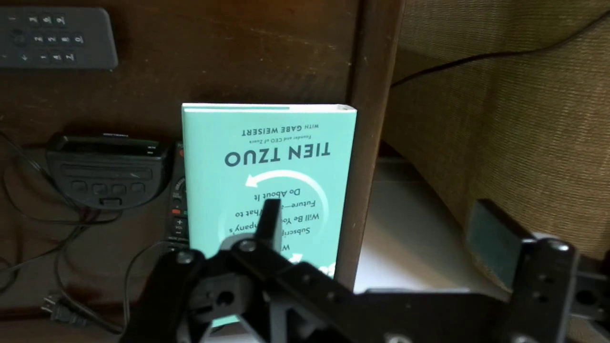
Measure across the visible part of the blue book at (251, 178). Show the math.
Actual size: about 16.0 cm
Edges: (185, 169), (345, 191)
Size in pixels = sqrt((345 - 185)^2 + (191 - 169)^2) = 162 px
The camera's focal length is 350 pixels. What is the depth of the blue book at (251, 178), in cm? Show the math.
Distance from the camera = focal length * actual size / size in pixels = 350 * 16.0 / 162 = 34.6 cm
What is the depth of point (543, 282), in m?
0.090
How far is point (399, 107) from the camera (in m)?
0.837
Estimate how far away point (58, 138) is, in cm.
30.7
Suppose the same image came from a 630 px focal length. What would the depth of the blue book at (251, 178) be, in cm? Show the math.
Distance from the camera = focal length * actual size / size in pixels = 630 * 16.0 / 162 = 62.2 cm
